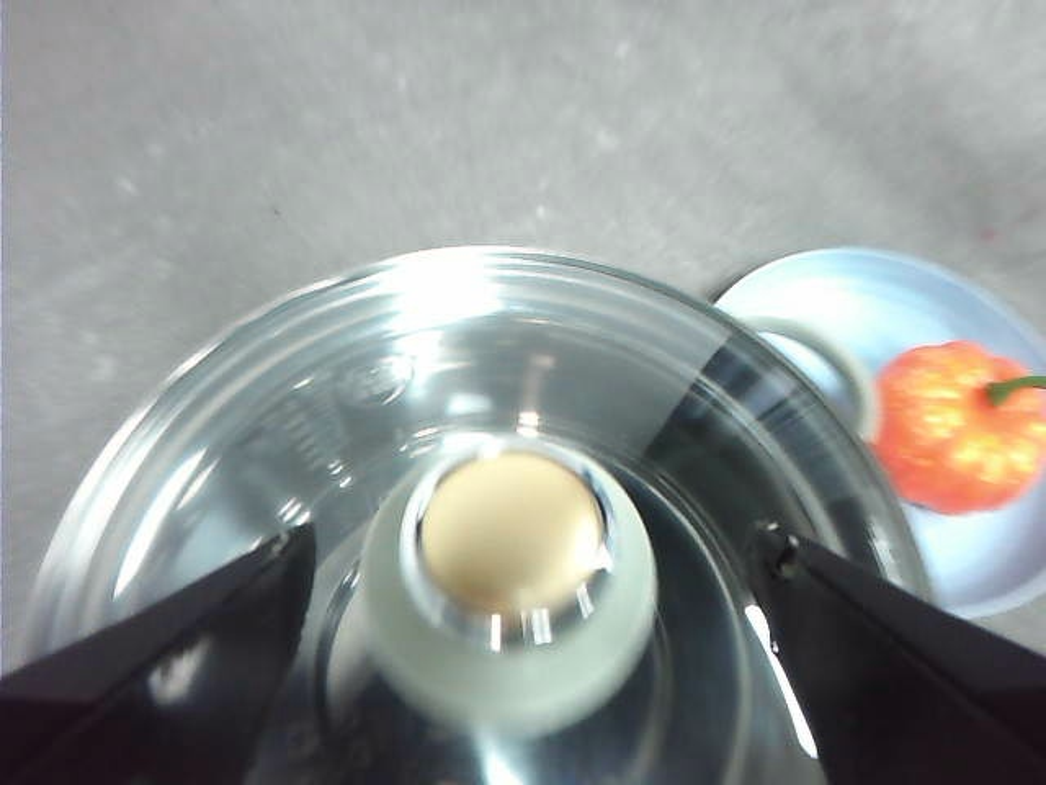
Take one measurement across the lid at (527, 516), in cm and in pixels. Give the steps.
Real span ≈ 24.0 cm
Edges: (67, 510), (902, 522)
Span in pixels = √((902 − 67)² + (522 − 510)²) = 835 px
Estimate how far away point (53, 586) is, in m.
0.199
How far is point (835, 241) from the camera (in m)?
0.450
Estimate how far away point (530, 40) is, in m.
0.524
